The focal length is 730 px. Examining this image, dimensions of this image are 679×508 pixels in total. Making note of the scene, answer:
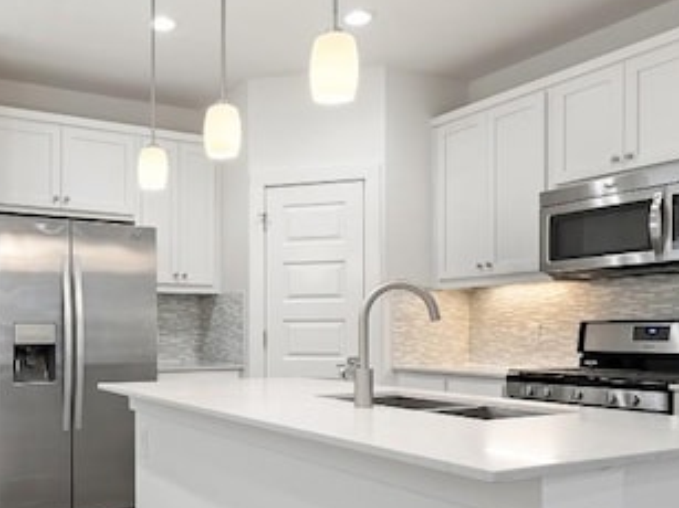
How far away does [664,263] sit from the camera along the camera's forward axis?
357 cm

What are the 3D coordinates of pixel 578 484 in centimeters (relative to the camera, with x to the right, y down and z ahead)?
(40, 40, 131)

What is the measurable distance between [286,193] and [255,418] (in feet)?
9.92

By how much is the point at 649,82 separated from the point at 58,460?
3453 millimetres

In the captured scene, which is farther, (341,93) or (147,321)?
(147,321)

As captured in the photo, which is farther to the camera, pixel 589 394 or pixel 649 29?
pixel 649 29

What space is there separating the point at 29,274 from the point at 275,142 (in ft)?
5.83

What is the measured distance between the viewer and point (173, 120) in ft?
17.4

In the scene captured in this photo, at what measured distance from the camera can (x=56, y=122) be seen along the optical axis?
4.35 meters

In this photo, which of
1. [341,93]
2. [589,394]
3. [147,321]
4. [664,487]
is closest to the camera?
[664,487]

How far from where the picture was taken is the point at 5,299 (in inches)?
144

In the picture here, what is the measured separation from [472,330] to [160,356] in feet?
6.90

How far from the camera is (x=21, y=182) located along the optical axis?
4182mm

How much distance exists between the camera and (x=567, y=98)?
13.4 feet

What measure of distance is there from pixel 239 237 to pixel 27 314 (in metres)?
1.52

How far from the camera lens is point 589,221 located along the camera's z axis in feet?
12.7

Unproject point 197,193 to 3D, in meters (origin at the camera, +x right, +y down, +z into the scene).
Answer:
(-0.97, -0.41, 4.93)

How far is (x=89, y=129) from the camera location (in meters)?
4.48

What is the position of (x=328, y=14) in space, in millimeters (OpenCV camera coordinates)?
(-83, -1206, 3939)

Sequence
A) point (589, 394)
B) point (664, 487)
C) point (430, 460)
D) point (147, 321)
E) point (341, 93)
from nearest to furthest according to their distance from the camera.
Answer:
point (430, 460), point (664, 487), point (341, 93), point (589, 394), point (147, 321)

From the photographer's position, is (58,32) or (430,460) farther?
(58,32)

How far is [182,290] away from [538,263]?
2.19 metres

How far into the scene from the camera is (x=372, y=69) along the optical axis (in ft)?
15.5
